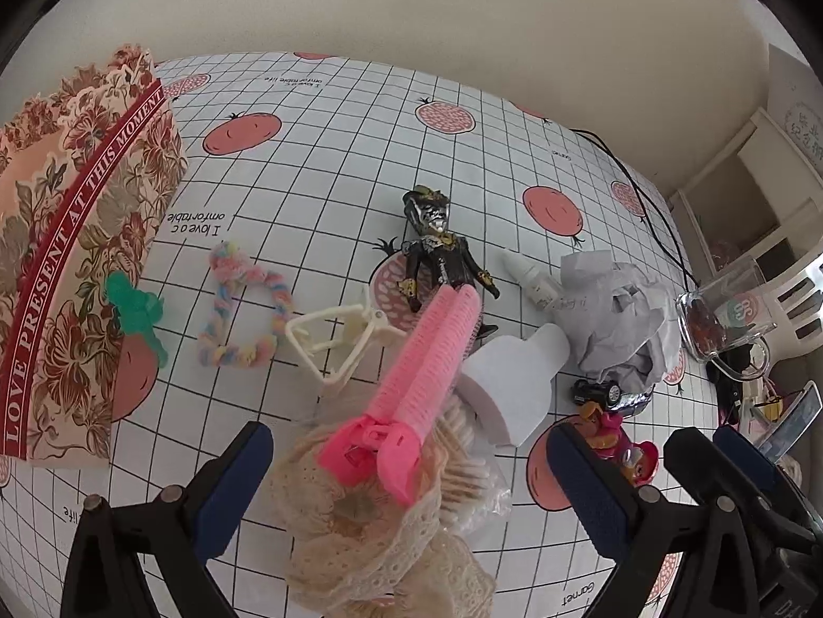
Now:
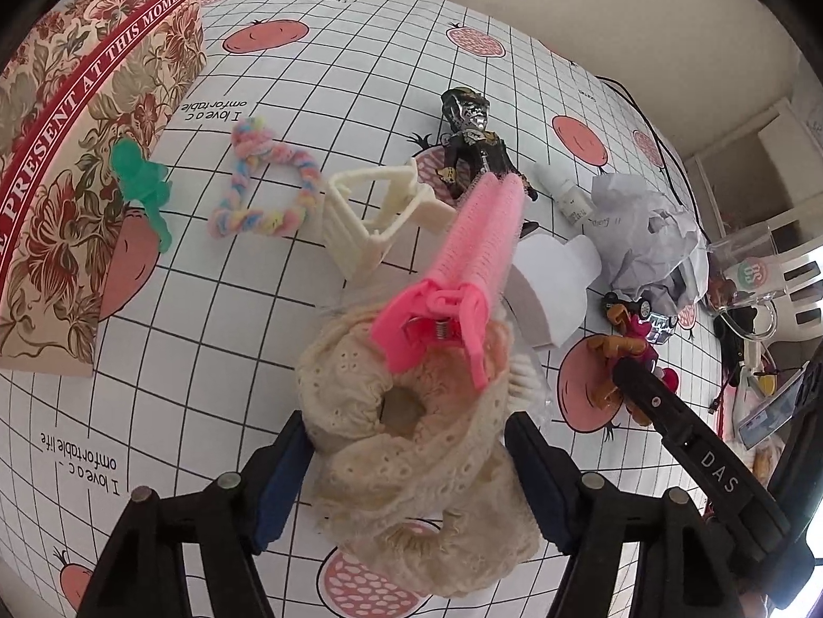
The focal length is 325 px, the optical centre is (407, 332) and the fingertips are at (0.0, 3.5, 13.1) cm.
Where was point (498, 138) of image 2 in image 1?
[457, 239]
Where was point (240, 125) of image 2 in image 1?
[216, 251]
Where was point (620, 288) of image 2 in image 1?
[585, 371]
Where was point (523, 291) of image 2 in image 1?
[480, 396]
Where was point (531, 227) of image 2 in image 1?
[489, 330]
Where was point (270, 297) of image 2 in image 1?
[255, 413]
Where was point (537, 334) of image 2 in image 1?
[497, 434]
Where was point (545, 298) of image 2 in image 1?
[502, 401]
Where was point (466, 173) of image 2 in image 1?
[427, 281]
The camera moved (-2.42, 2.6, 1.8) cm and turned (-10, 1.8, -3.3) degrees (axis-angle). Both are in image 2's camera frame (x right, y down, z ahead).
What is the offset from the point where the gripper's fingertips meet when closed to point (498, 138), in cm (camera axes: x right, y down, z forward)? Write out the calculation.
Match in image 1: (457, 239)
Lens distortion: too large to triangulate
Depth ≈ 15.5 cm
Right of the camera ≈ 5.1 cm
Down from the camera ≈ -11.0 cm
Offset = (right, down, depth) − fingertips = (5.1, -11.0, 15.5) − (0.0, 3.5, 13.1) = (5.1, -14.5, 2.4) cm
If I closed now, would that point be between the fingertips? no
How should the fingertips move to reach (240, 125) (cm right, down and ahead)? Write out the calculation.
Match in image 1: (216, 251)
Lens distortion: too large to triangulate
Depth ≈ 12.2 cm
Right of the camera ≈ -8.4 cm
Down from the camera ≈ -10.4 cm
Offset = (right, down, depth) − fingertips = (-8.4, -10.4, 12.2) − (0.0, 3.5, 13.1) = (-8.4, -13.9, -0.9) cm
If I closed now, would that point be between the fingertips? no
